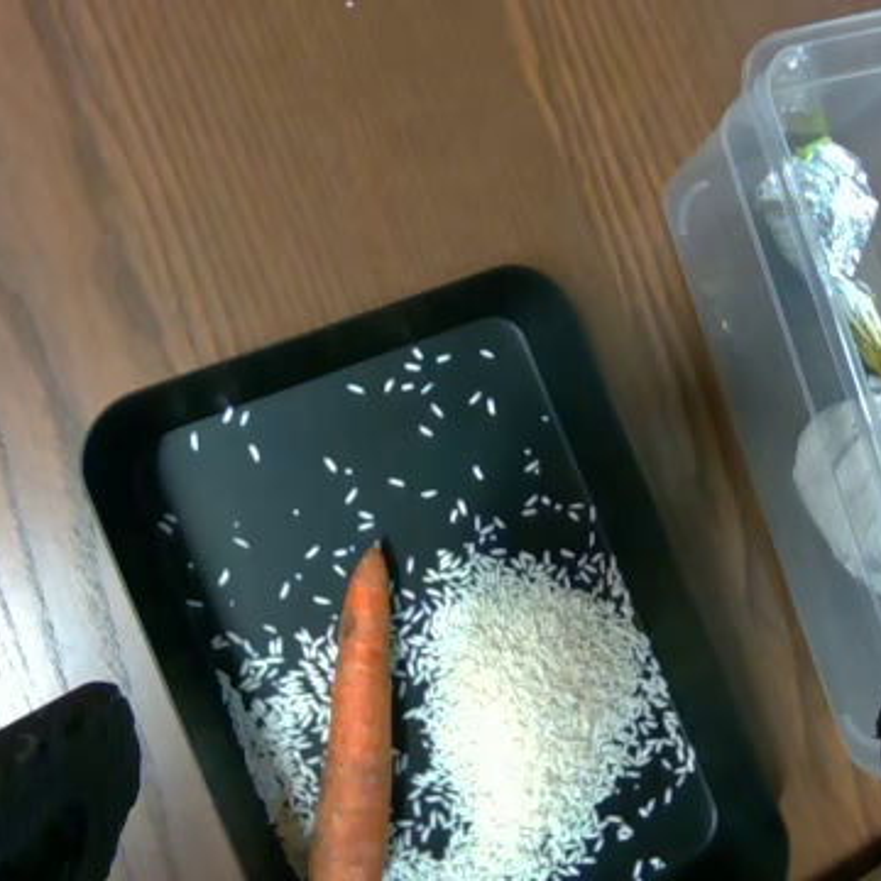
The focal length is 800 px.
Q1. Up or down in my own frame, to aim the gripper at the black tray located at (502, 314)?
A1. down

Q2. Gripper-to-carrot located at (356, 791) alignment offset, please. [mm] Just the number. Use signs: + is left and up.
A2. [53, -167]

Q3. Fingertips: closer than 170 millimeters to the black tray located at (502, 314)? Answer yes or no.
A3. No.

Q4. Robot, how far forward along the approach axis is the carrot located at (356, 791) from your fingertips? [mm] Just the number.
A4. 130

